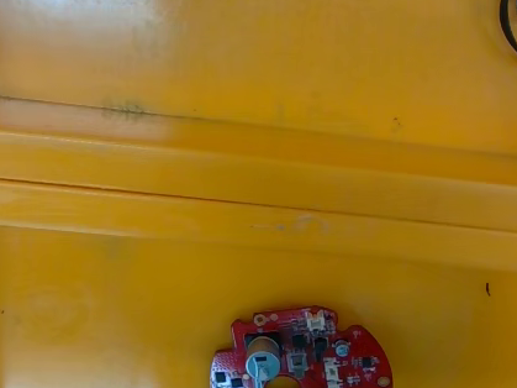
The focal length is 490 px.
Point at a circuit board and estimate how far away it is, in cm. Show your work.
Pixel: (341, 384)
Endpoints: (211, 384), (391, 384)
Apparent size = 391 - 211 = 180 px
Physical size ≈ 9.0 cm
Depth = focal length × physical size / apparent size = 490 × 9.0 / 180 = 24.5 cm
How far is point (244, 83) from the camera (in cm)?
20.6
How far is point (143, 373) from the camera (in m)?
0.252
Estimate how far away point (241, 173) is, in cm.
15.3
